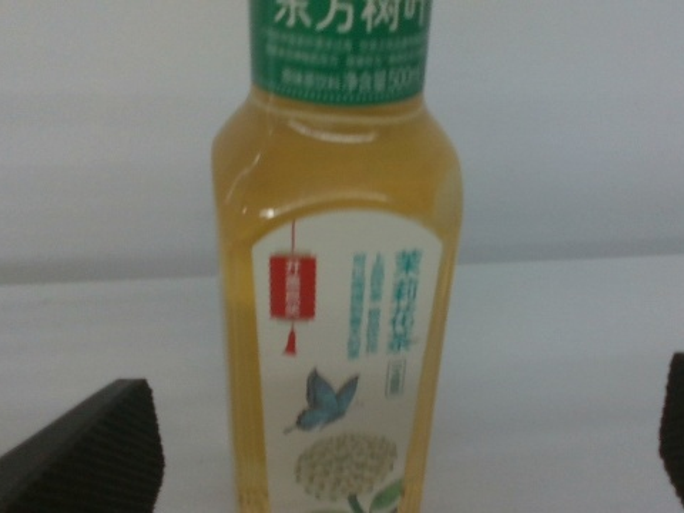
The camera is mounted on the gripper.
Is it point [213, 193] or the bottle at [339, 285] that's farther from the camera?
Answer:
point [213, 193]
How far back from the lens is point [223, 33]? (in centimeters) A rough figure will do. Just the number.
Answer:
33
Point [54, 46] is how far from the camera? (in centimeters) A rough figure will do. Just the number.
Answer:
32
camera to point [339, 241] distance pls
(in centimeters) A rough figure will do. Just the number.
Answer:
14
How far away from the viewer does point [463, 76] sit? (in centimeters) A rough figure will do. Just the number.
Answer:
35
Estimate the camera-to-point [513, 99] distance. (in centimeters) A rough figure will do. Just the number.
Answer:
36
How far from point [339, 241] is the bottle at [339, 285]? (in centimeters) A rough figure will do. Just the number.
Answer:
1
